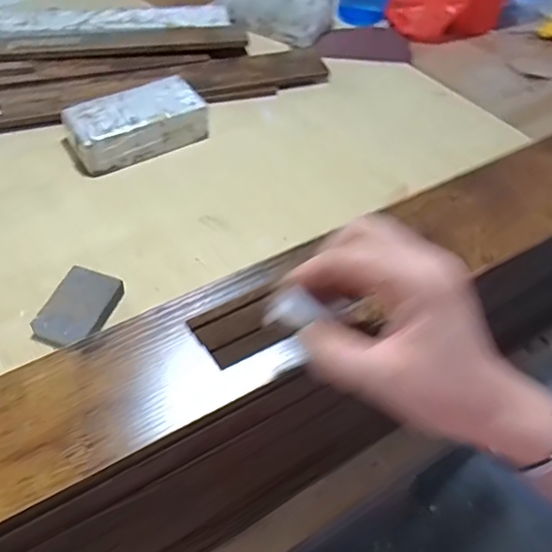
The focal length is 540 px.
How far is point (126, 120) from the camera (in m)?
0.798
